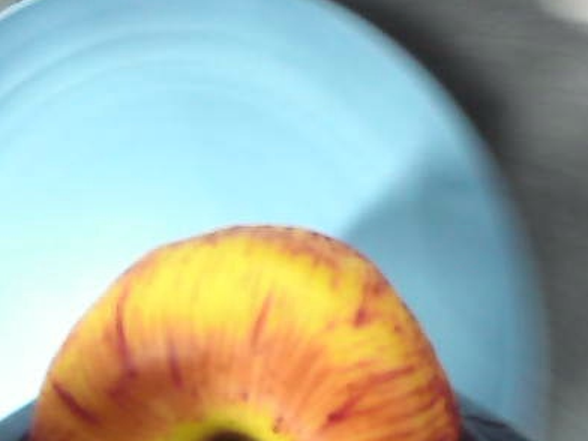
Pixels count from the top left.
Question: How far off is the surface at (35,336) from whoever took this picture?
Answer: approx. 0.206 m

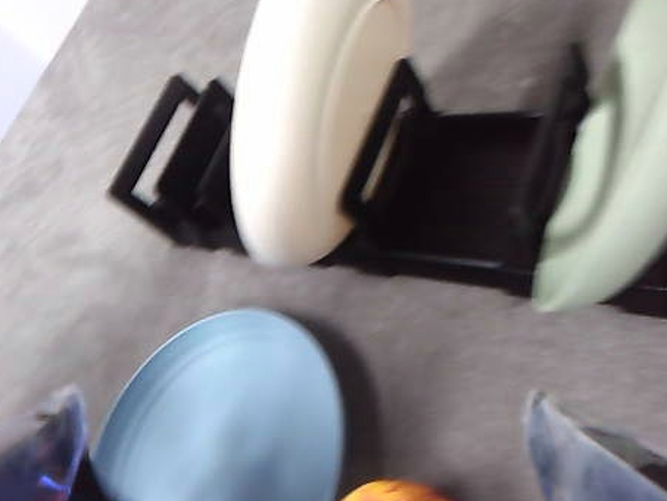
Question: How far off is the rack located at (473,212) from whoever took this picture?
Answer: approx. 0.408 m

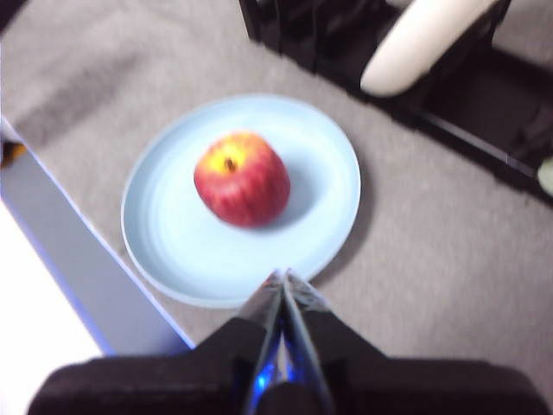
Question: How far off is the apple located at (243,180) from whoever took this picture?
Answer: approx. 0.272 m

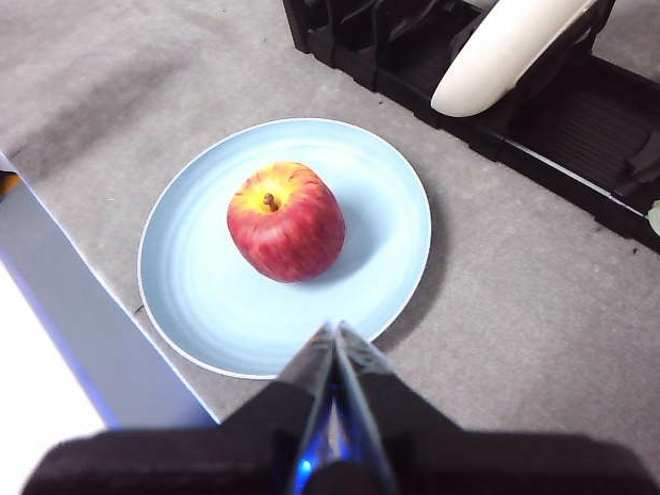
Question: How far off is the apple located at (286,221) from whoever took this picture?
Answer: approx. 0.274 m

